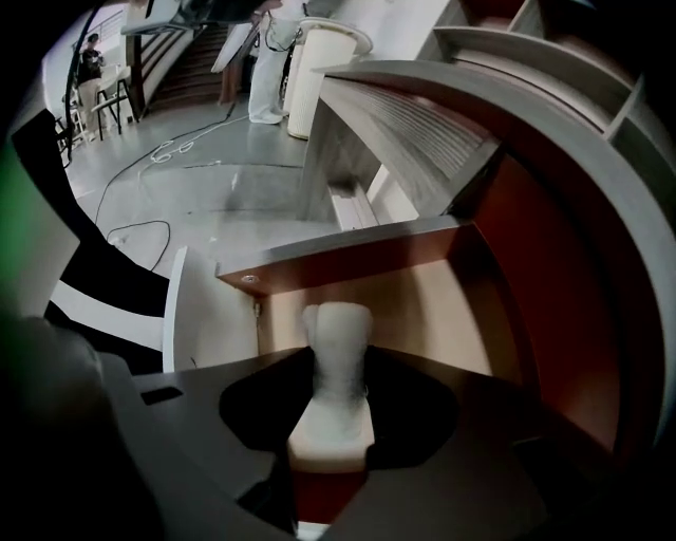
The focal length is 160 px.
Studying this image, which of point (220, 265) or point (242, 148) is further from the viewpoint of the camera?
point (242, 148)

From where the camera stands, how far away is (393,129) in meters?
0.126

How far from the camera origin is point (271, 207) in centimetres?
79.6

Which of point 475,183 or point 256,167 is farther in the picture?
point 256,167

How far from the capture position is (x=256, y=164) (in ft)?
1.992

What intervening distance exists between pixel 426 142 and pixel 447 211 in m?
0.059

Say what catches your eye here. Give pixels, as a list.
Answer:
- open desk drawer (423, 300)

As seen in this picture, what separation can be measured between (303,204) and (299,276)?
0.742m

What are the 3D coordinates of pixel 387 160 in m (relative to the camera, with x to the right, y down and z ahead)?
(0.051, -0.115, 0.148)

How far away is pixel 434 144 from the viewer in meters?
0.090

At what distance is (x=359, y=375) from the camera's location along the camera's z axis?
0.096 meters

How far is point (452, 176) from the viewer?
0.084 m

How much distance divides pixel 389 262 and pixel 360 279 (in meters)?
0.030

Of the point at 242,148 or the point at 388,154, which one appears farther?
the point at 242,148

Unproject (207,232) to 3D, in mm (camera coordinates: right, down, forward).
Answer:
(-645, -172, 648)

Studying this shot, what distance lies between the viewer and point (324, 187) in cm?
69.4

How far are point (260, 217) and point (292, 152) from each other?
15.18 inches

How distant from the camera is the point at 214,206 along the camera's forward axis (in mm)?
691
